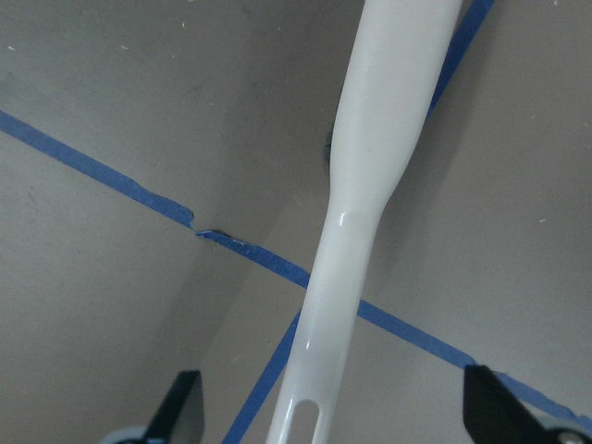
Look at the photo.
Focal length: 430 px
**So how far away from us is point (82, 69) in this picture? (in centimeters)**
22.9

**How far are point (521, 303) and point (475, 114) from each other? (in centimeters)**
11.5

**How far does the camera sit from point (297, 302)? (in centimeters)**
25.4

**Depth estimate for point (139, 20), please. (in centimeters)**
22.4

